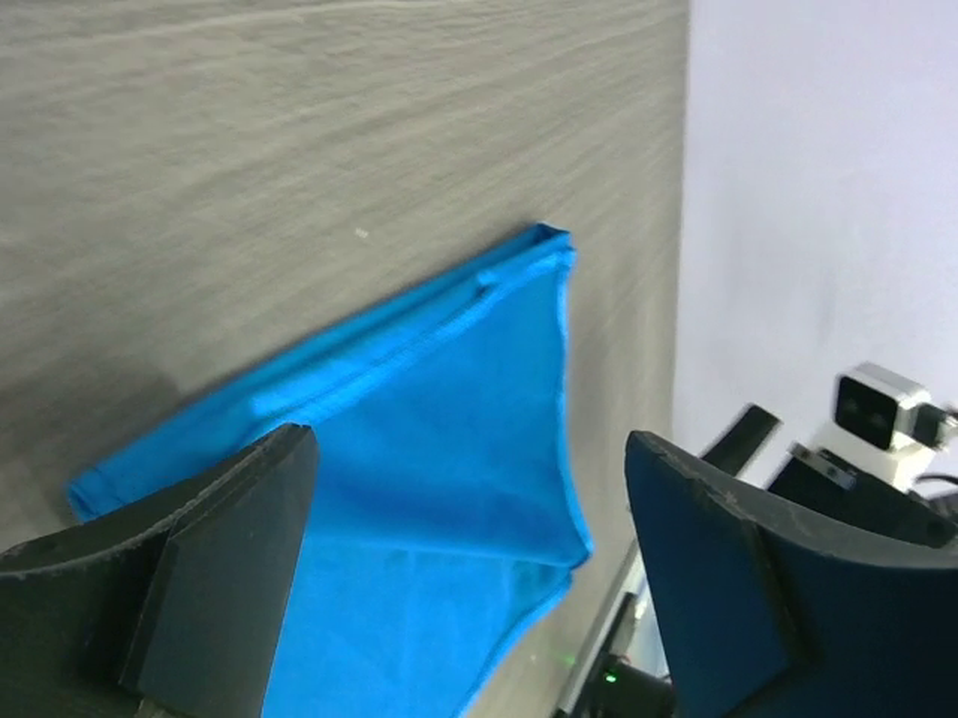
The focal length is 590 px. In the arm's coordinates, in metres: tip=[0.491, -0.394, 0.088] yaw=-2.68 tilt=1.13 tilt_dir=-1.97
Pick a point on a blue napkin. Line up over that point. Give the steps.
Blue napkin: at (446, 537)
Going straight down, the gripper lands at: (297, 396)
Error right in the image ≈ 0.083 m
Error up in the image ≈ -0.092 m
Image right, in the arm's axes = (cos(yaw), sin(yaw)) = (cos(-2.68), sin(-2.68)) = (-0.895, -0.445)
Image up, in the arm's axes = (-sin(yaw), cos(yaw)) = (0.445, -0.895)
Move = error right × image right + error up × image up = 0.083 × (-0.895, -0.445) + (-0.092) × (0.445, -0.895) = (-0.115, 0.045) m
Goal = tip + move = (0.491, -0.394) + (-0.115, 0.045) = (0.376, -0.349) m
Distance to move = √((-0.115)² + 0.045²) = 0.123 m
Already lined up (within 0.02 m)? 0.123 ≥ 0.02, so no
